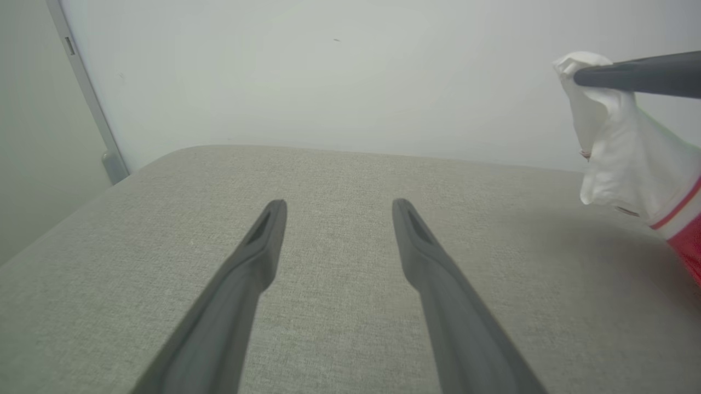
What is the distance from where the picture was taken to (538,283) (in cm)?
22.5

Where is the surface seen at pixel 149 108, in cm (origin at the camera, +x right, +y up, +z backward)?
(-48.9, 19.9, -65.1)

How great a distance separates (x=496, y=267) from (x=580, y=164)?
541mm

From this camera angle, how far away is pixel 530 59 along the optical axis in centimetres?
50.0

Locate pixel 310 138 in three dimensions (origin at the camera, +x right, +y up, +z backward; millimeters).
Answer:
(-88, 119, -639)

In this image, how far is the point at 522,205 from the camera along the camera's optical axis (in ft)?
1.060

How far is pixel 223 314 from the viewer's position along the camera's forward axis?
0.062 metres

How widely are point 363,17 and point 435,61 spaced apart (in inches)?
6.33

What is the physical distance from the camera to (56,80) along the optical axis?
0.553 m

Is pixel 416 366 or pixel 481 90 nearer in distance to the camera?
pixel 416 366

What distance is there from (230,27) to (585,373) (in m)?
0.703

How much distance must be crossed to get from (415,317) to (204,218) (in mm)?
236

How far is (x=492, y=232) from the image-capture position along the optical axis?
0.910 feet

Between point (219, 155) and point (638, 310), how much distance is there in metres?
0.533

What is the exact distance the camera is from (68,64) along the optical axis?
1.882 ft

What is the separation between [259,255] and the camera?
0.077m

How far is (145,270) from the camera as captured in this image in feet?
0.765

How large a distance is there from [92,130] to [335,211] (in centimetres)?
74.4

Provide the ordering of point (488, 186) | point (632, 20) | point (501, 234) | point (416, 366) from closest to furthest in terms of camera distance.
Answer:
point (416, 366) < point (501, 234) < point (488, 186) < point (632, 20)

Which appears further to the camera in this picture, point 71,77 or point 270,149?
point 71,77

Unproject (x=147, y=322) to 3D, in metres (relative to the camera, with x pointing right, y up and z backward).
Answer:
(-0.150, -0.101, -0.195)

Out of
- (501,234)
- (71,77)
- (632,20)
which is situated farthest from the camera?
(71,77)

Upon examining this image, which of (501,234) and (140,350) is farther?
(501,234)
